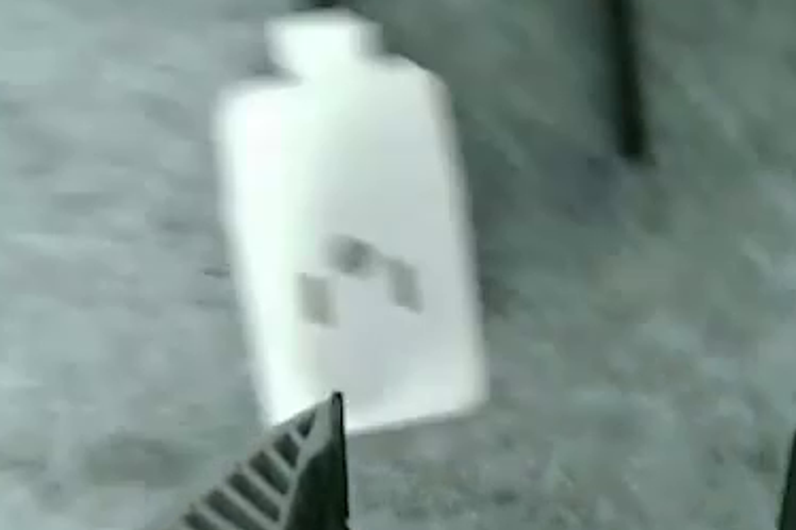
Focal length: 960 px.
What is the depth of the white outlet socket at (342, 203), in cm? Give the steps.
True size ≈ 5.9 cm
Edges: (318, 10), (372, 428)
Size in pixels = sqrt((372 - 318)^2 + (428 - 10)^2) = 421 px
Distance from the camera = focal length * true size / size in pixels = 960 * 5.9 / 421 = 13.5 cm
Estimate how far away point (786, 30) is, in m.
0.127
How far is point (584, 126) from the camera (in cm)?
13.2
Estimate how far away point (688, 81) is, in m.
0.130
